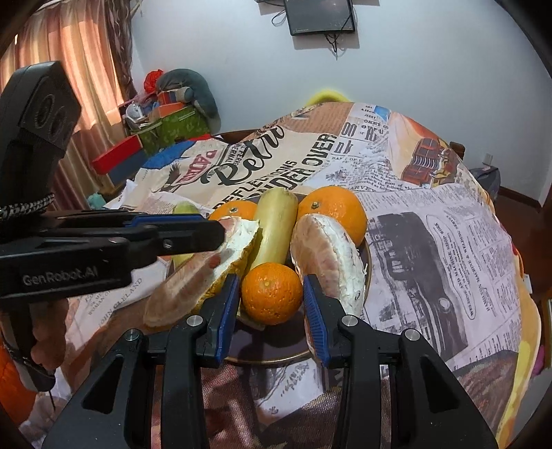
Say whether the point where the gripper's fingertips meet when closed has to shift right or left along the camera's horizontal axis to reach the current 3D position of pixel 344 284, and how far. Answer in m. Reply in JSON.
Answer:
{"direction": "right", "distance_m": 0.040}

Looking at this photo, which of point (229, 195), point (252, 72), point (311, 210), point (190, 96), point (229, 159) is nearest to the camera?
point (311, 210)

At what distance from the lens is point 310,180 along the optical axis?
1.081 ft

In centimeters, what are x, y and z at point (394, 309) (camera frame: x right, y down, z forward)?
(10.0, 6.5, 14.3)

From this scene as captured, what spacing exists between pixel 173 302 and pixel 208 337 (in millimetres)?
73

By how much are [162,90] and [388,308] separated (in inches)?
76.45

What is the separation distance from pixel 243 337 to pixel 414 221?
0.21 m

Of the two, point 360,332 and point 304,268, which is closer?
point 360,332

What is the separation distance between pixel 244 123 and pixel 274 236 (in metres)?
1.62

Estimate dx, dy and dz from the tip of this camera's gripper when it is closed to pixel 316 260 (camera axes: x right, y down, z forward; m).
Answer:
(0.027, -0.017, -0.002)

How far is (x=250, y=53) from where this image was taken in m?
1.10

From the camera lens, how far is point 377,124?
445 mm

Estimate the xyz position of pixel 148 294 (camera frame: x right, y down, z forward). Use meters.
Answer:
(-0.129, 0.070, 0.195)

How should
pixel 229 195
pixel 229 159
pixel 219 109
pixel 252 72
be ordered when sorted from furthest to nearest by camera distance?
pixel 219 109, pixel 252 72, pixel 229 159, pixel 229 195

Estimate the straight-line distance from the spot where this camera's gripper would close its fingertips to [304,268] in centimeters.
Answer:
2.7

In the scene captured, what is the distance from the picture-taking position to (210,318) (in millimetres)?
80

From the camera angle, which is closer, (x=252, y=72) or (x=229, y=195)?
(x=229, y=195)

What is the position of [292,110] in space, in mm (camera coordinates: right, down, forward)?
(161, -837, 1331)

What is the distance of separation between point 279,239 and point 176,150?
1.02 meters

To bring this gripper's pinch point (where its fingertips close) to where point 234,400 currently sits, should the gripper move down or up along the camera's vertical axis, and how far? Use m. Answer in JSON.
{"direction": "down", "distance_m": 0.084}

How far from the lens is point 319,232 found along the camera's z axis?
0.431ft

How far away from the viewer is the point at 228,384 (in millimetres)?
123

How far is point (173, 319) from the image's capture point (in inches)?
4.76

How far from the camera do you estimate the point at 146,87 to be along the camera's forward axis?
1429mm

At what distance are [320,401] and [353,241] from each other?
0.409 ft

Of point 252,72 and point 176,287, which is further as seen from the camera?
point 252,72

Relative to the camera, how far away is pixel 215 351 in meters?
0.07
